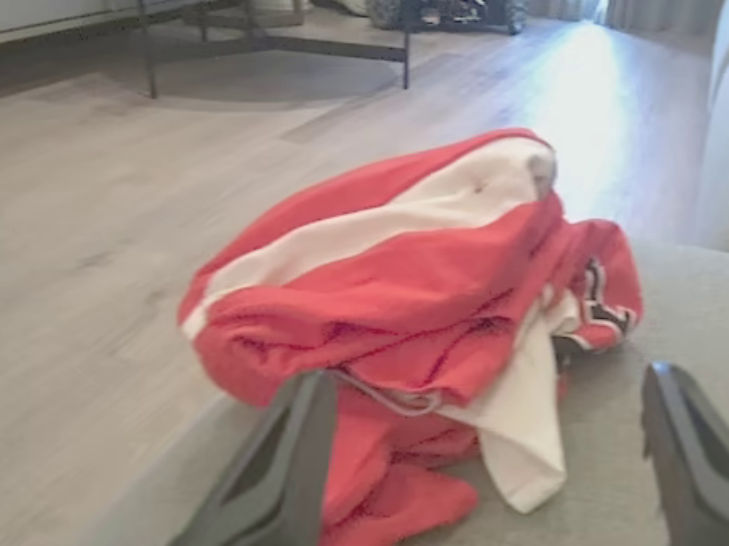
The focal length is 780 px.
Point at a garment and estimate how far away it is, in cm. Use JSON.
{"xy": [413, 280], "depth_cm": 28.6}
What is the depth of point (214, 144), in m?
1.79
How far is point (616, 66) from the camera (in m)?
2.91
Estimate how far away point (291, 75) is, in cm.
240.0
